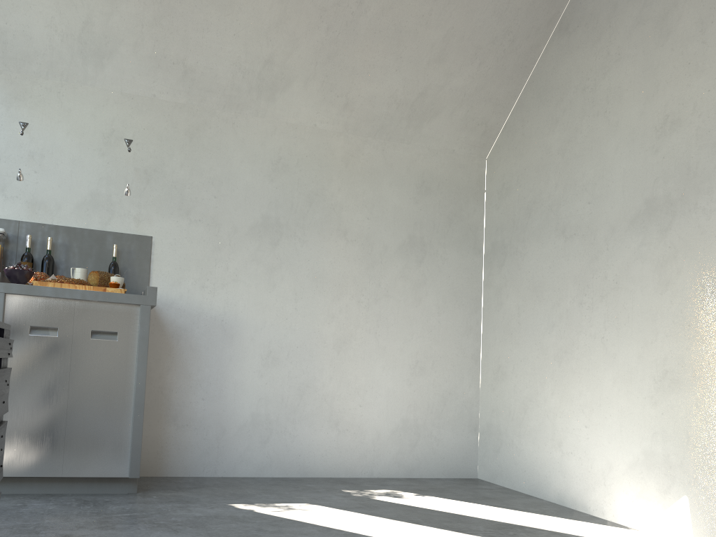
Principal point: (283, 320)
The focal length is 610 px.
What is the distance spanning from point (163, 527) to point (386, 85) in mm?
3083

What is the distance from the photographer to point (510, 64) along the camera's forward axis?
13.4ft

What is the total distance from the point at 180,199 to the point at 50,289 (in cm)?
113

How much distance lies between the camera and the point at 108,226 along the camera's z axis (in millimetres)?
3740

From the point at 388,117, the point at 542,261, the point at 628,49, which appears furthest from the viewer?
the point at 388,117

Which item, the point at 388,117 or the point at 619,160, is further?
the point at 388,117

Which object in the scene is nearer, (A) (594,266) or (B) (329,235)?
(A) (594,266)

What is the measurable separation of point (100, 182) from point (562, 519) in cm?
324

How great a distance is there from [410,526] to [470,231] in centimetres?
242

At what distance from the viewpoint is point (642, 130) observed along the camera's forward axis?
325 cm

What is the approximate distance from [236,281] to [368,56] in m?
1.67

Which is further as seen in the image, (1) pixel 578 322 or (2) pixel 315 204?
(2) pixel 315 204

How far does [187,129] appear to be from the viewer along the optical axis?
3.92 m

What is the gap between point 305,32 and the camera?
374 cm

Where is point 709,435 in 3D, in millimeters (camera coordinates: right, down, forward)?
(1942, 526, 2789)

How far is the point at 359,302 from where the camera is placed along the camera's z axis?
4.21 meters

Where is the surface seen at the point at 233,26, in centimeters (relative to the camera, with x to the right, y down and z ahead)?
(-27, -175, 365)

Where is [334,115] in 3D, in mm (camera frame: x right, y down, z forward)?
(368, -1393, 4144)

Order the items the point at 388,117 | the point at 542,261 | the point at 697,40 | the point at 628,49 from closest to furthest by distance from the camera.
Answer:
1. the point at 697,40
2. the point at 628,49
3. the point at 542,261
4. the point at 388,117

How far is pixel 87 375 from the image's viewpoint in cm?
314

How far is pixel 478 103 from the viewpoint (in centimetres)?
425

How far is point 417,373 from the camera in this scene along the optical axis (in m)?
4.31

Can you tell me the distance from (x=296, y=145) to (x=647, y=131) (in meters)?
2.05
